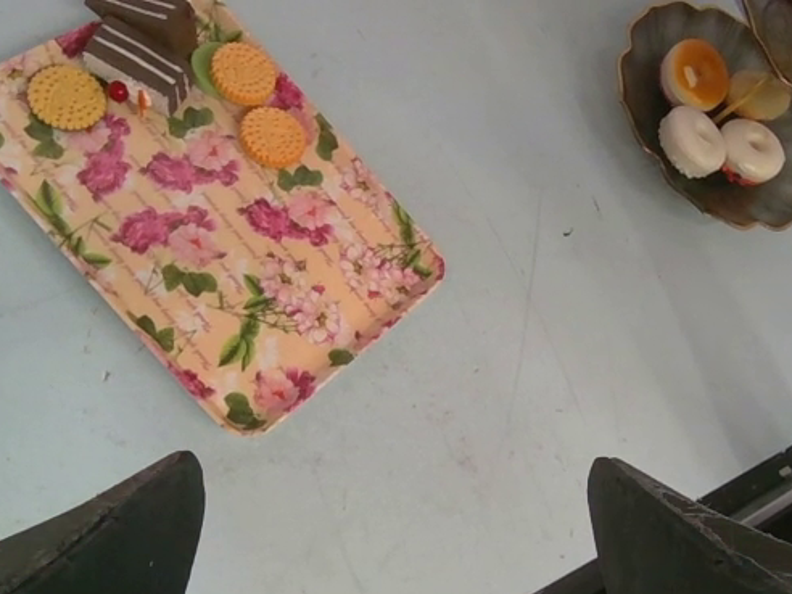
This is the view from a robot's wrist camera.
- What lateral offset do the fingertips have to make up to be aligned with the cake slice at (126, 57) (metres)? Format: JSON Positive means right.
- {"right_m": -0.179}
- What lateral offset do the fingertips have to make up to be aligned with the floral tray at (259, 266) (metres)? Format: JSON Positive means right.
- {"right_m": -0.094}
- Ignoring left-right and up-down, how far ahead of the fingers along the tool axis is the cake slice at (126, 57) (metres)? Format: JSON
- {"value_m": 0.384}
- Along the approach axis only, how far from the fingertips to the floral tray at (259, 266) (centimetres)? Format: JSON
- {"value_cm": 29.5}
